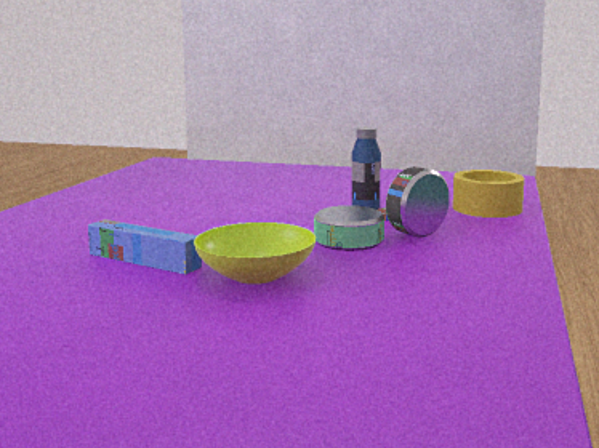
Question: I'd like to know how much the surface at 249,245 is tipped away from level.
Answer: Approx. 44°

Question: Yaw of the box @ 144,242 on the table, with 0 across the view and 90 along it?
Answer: Approx. 31°

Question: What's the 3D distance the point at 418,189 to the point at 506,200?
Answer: Approx. 0.177 m

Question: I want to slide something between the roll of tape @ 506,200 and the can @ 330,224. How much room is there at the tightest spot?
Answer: Approx. 0.166 m

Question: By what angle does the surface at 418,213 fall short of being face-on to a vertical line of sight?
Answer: Approx. 90°

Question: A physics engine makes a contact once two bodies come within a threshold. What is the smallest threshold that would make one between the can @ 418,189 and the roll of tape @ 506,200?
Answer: Approx. 0.081 m

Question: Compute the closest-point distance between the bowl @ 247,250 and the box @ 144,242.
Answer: Approx. 0.005 m

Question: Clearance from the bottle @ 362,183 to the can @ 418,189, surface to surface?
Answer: Approx. 0.108 m

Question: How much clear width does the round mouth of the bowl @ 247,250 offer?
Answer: Approx. 0.121 m

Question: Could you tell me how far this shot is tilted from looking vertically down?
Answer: Approx. 74°

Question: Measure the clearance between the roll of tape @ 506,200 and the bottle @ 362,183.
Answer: Approx. 0.105 m

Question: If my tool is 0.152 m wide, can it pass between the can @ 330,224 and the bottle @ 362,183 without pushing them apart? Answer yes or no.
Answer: No

